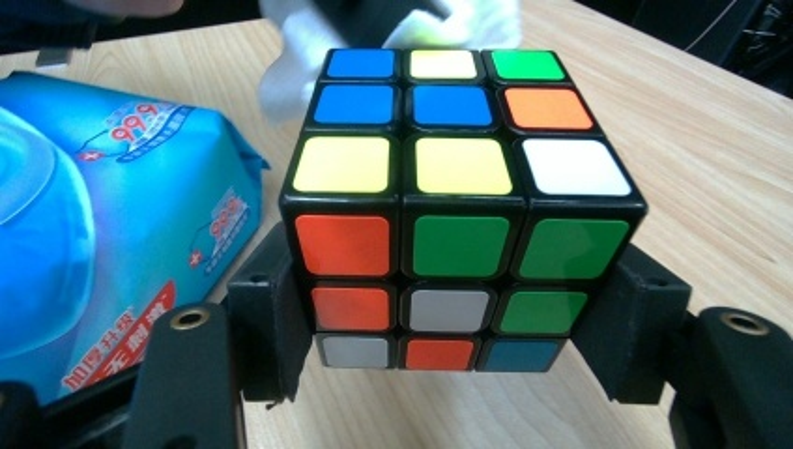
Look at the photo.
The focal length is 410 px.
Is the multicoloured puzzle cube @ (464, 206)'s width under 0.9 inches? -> No
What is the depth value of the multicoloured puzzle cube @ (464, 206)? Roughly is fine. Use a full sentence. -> The multicoloured puzzle cube @ (464, 206) has a depth from the camera of 6 centimeters.
